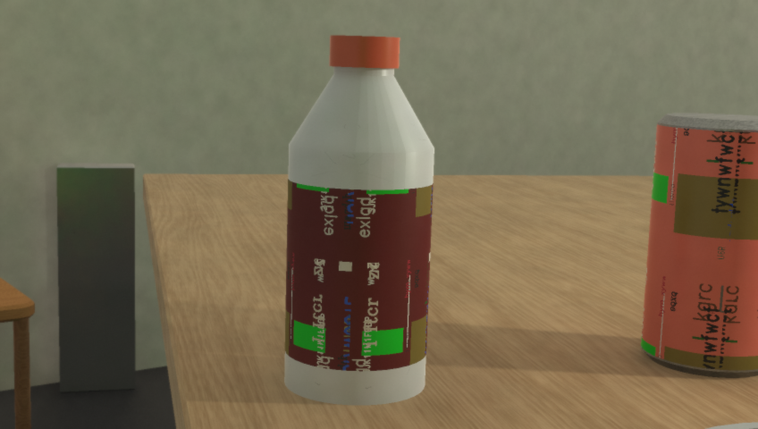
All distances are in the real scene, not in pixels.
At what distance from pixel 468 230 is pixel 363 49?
475 mm

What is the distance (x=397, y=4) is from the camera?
3.366m

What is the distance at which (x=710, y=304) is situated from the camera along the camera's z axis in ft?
1.603

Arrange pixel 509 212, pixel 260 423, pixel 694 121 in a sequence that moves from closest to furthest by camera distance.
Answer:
pixel 260 423 → pixel 694 121 → pixel 509 212

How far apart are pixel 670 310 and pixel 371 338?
0.157 meters

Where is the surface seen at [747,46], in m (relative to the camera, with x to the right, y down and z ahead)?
(1.554, -0.710, 4.402)

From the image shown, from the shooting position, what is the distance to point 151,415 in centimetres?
267.0

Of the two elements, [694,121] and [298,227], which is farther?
[694,121]

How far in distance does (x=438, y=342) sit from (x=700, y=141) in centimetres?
16.5

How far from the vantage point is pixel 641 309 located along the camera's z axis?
2.059 feet

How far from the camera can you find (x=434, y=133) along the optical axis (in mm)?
3527

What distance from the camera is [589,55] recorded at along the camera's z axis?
12.748 ft

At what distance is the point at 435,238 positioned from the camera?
2.789 feet

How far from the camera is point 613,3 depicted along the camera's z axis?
3.917 m

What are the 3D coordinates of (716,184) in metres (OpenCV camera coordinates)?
(0.155, -0.014, 0.481)

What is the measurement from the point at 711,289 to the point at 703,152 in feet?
0.210

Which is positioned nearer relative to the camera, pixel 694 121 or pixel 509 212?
pixel 694 121

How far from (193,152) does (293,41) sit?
18.26 inches

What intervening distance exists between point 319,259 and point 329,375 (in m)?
0.050

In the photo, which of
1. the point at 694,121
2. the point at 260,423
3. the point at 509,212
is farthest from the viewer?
the point at 509,212

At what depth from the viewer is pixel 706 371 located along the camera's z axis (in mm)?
494

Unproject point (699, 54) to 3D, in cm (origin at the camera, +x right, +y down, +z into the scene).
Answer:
(130.0, -65.1, 423.5)
